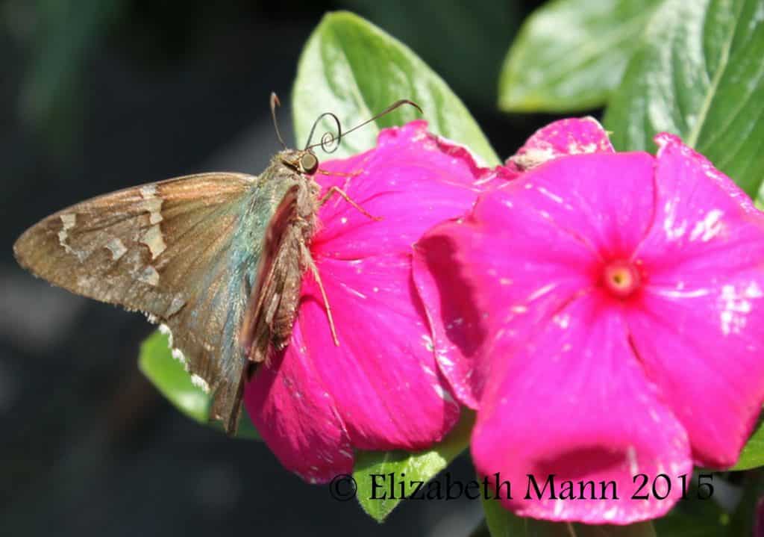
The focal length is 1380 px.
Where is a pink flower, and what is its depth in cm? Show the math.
Location: (367, 314)
Opposite edges: (315, 482), (421, 121)
Span in the image = sqrt((421 - 315)^2 + (482 - 121)^2) = 376 px
Physical span: about 2.9 cm
Distance = focal length * physical span / span in the image = 1380 * 2.9 / 376 = 10.6 cm
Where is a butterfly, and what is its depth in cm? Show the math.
Location: (200, 258)
Opposite edges: (26, 267), (371, 216)
Span in the image = sqrt((371 - 26)^2 + (267 - 216)^2) = 349 px
Physical span: about 3.0 cm
Distance = focal length * physical span / span in the image = 1380 * 3.0 / 349 = 11.9 cm
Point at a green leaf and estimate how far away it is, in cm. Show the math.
Location: (371, 87)
Opposite edges: (299, 60), (498, 158)
Span in the image = sqrt((498 - 299)^2 + (158 - 60)^2) = 222 px
Physical span: about 2.1 cm
Distance = focal length * physical span / span in the image = 1380 * 2.1 / 222 = 13.1 cm
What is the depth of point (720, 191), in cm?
10.0
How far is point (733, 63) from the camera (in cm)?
12.3
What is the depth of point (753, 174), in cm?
11.7
